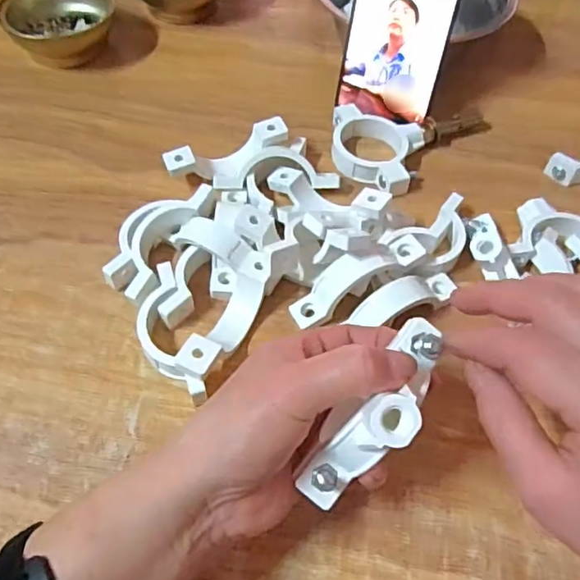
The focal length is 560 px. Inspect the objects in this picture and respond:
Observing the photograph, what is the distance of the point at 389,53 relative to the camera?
422mm

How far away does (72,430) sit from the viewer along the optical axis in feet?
1.001

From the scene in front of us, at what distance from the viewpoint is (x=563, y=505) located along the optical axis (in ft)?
0.631

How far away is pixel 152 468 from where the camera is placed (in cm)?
21.9

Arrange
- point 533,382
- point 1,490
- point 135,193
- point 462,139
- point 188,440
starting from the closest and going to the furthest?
1. point 533,382
2. point 188,440
3. point 1,490
4. point 135,193
5. point 462,139

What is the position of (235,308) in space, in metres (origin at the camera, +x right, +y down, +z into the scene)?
(-0.033, 0.011, 0.338)

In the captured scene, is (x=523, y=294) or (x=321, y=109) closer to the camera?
(x=523, y=294)

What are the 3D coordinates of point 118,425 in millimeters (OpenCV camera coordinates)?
(-92, 72, 306)

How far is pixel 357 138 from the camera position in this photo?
43.8 cm

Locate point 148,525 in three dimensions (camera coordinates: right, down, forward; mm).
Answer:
(-52, 85, 210)

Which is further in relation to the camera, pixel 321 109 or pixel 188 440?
pixel 321 109

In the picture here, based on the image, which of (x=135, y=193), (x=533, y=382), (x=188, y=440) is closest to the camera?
(x=533, y=382)

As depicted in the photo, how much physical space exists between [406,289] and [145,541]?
0.641ft

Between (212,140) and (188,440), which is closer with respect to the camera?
(188,440)

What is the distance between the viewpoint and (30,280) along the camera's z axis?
0.358 meters

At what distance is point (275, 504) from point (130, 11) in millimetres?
492

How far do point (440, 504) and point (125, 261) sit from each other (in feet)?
0.736

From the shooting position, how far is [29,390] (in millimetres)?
316

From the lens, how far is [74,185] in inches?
15.90

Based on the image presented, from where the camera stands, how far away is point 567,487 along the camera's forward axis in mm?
190

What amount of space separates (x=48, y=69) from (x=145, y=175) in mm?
171

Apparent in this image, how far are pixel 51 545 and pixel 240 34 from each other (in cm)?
46.0

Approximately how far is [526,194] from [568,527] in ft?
0.914
